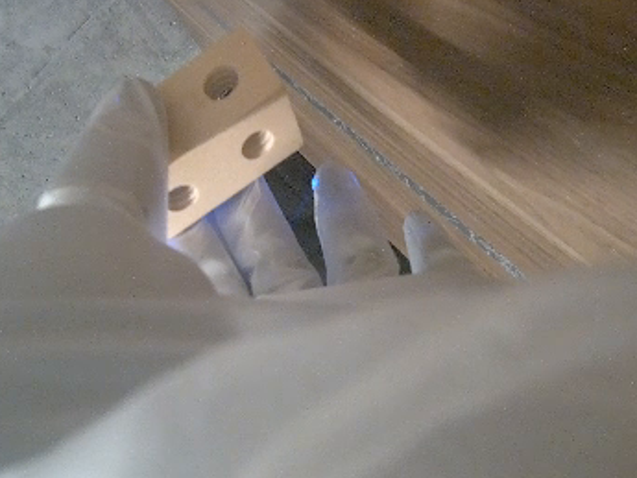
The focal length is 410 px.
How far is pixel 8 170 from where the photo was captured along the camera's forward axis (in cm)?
70.2

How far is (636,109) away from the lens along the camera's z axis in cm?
12.6

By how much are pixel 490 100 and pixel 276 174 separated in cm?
54.4

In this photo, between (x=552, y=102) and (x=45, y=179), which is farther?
(x=45, y=179)

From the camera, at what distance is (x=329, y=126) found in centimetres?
40.5

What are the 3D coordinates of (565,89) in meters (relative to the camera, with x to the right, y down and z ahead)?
(0.079, -0.044, 0.141)

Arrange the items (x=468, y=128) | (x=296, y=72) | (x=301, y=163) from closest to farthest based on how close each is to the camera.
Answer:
(x=468, y=128), (x=296, y=72), (x=301, y=163)

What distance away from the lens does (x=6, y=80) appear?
2.037ft

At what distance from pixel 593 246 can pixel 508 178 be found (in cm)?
4.5

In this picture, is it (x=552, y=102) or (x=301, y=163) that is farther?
(x=301, y=163)

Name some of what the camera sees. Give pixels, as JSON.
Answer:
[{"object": "pale wooden block", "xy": [228, 117]}]

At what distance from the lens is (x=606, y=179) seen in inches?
6.14

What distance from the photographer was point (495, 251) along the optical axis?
293 millimetres

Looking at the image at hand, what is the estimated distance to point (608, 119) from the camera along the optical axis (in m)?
0.136

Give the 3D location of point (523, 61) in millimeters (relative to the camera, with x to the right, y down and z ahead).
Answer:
(68, -54, 147)

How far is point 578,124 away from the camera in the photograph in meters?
0.147

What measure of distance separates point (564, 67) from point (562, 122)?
0.075 feet

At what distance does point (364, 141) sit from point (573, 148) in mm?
205
